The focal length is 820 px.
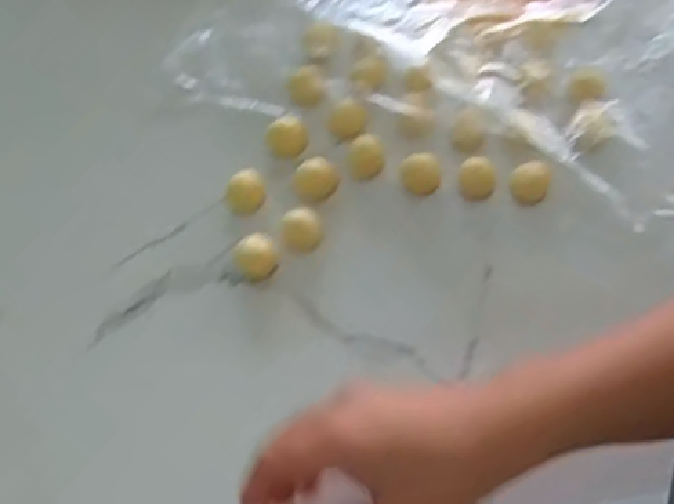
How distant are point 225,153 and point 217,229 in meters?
0.05

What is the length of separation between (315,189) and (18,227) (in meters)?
0.19

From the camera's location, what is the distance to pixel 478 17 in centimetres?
55.4

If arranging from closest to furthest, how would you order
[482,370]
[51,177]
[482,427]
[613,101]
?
[482,427]
[482,370]
[613,101]
[51,177]

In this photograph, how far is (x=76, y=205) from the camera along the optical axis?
55.1cm

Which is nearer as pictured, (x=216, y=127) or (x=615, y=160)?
(x=615, y=160)

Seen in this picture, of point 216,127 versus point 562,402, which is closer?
point 562,402

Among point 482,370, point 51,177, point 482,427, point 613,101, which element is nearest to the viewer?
point 482,427

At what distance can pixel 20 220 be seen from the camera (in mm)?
549

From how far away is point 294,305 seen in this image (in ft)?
1.61

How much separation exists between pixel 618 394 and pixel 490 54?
0.845 feet

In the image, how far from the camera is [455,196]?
0.51m

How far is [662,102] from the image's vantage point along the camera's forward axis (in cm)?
50.5

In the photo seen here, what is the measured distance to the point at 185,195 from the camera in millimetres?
545

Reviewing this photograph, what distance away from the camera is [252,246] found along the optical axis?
49.8 centimetres

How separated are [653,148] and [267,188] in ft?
0.80

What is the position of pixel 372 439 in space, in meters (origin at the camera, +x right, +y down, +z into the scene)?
(0.016, 0.083, 0.362)

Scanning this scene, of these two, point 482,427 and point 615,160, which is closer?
point 482,427

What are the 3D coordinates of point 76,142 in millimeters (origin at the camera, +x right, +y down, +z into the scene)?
(-175, -74, 571)

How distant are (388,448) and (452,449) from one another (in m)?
0.03

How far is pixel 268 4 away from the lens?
592mm

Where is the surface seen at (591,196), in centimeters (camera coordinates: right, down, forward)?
(15.4, -3.3, 48.3)

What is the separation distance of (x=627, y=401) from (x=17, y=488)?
344mm
